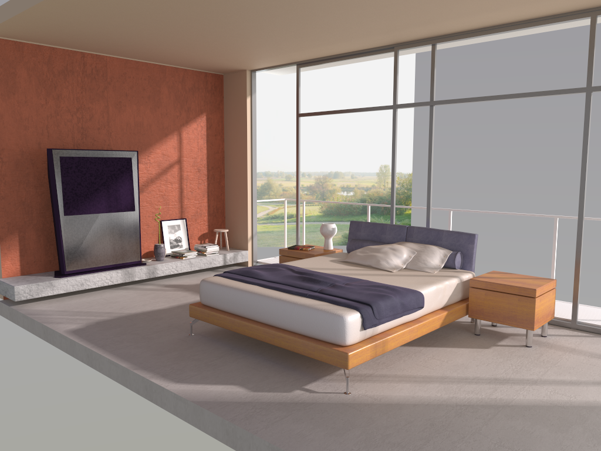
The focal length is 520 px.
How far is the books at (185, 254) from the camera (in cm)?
789.7
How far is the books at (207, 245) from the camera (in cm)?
816.6
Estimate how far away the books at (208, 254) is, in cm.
817.6
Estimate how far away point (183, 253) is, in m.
7.888
